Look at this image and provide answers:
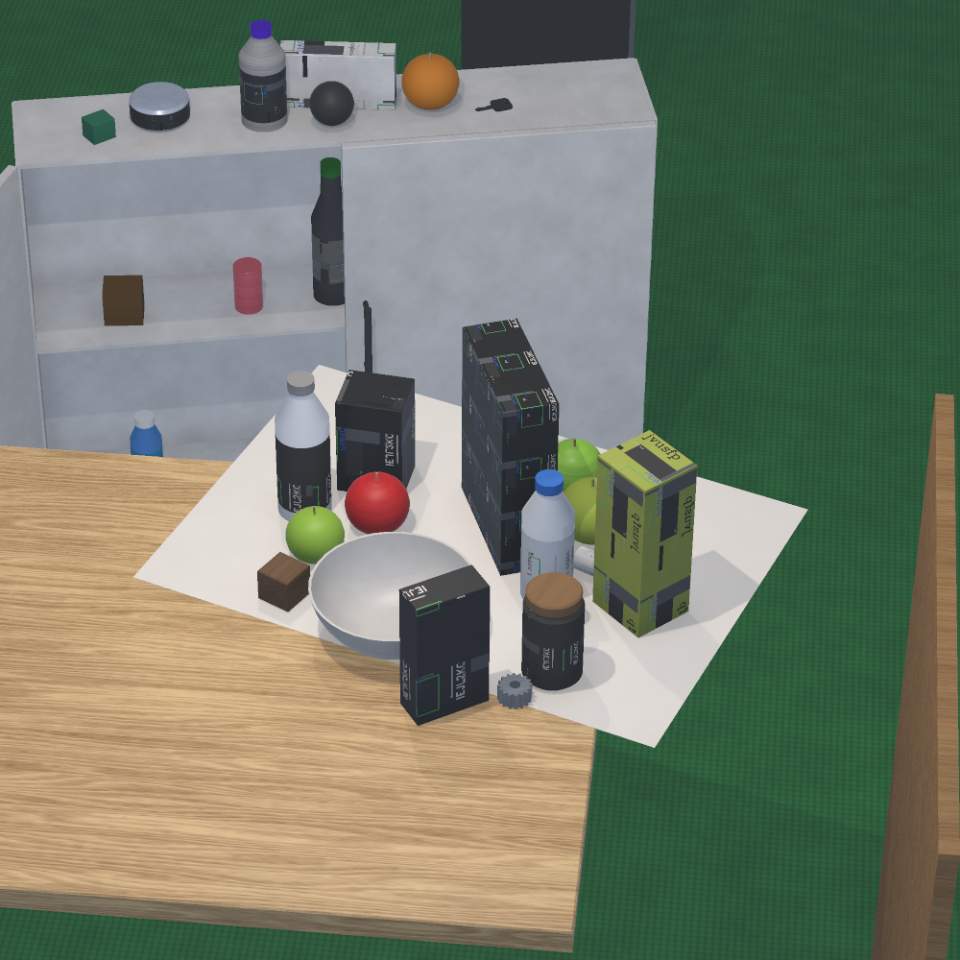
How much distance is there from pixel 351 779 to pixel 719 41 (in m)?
3.018

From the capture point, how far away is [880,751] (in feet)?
15.327

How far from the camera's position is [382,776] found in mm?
3421

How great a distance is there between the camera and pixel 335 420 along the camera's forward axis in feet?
12.217

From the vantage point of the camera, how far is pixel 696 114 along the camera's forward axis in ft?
19.577

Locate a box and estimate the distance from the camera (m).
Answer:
[374, 427], 3.717 m

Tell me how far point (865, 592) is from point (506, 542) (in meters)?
1.408

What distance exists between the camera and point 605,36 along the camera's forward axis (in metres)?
5.697

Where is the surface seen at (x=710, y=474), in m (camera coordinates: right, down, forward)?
(0.355, -0.008, 5.156)

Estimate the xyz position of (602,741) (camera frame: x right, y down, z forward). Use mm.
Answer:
(171, 366, 4683)

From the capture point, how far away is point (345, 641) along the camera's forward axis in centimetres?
351.6

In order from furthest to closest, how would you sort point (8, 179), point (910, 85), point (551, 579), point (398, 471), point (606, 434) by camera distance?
point (910, 85)
point (606, 434)
point (8, 179)
point (398, 471)
point (551, 579)

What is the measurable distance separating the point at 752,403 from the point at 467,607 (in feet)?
6.410

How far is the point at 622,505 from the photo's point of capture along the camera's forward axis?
11.519 feet

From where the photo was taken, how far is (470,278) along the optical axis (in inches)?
191.32

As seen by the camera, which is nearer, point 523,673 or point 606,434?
point 523,673

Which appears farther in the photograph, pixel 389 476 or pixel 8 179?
pixel 8 179

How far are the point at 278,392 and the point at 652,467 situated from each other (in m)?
1.742
